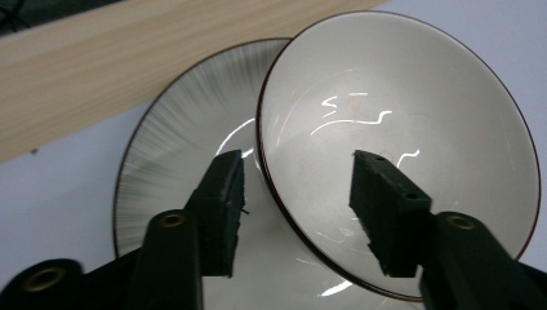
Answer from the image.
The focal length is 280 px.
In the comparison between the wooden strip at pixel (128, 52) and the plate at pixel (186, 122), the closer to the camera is the plate.
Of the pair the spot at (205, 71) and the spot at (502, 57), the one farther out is the spot at (502, 57).
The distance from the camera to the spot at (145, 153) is 13.4 cm.
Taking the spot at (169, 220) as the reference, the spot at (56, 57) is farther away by 12.2 cm.
